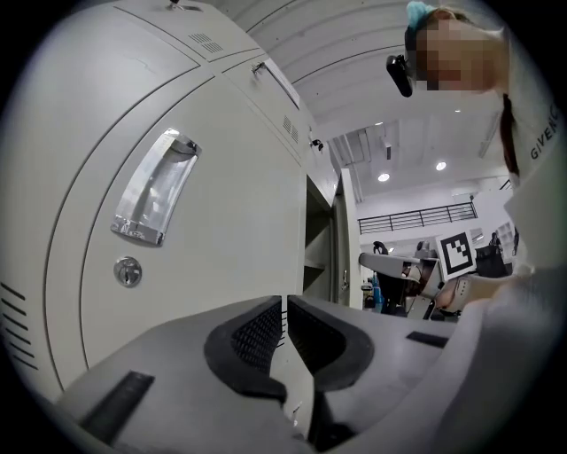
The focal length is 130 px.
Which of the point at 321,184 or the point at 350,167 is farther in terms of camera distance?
the point at 350,167

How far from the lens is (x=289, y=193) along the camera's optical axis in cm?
25.8

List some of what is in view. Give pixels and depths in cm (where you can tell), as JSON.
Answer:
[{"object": "clear recessed handle", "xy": [155, 185]}, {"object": "small round lock", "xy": [128, 270]}, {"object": "closed door", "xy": [204, 230], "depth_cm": 11.8}]

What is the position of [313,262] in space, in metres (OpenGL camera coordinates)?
(0.102, -0.126, -0.460)

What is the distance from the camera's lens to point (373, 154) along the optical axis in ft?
13.25

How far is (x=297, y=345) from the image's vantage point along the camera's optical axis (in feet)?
0.29

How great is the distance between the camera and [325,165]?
1.856ft

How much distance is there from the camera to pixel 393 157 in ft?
12.69

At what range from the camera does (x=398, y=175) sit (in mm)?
4487

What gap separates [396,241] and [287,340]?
6.92m

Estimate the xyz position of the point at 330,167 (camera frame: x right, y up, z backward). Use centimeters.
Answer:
(24.7, 32.2, -65.7)

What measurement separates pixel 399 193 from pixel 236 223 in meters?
7.54

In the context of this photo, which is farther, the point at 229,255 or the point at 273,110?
the point at 273,110

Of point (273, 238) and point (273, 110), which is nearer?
point (273, 238)

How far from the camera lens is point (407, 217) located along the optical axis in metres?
4.80

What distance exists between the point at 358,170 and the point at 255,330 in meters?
6.14

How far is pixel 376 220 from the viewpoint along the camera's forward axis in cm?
557.9

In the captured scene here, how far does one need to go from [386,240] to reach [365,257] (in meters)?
6.68
